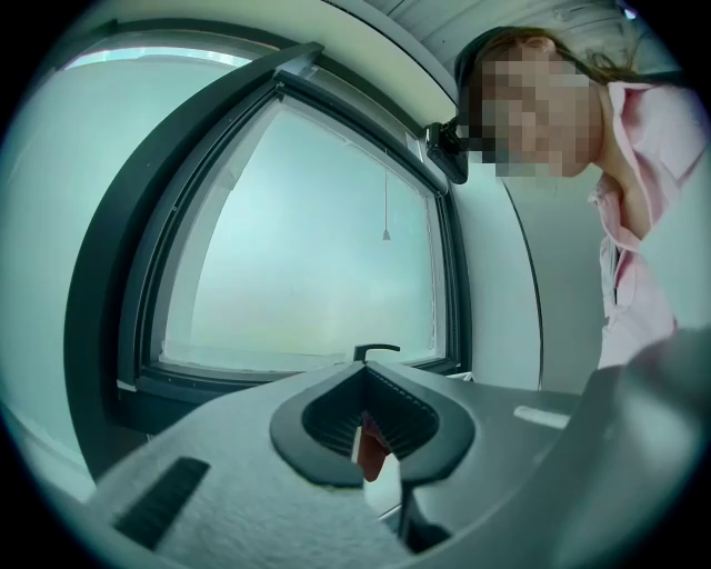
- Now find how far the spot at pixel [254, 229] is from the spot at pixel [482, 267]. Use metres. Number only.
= 0.771
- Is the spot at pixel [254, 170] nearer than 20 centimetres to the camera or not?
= No
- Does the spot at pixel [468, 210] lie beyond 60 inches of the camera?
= No
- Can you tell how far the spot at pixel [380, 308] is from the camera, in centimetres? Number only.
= 46.4
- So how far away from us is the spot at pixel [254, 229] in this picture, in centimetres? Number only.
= 30.7
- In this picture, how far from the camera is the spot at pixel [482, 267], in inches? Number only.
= 23.3
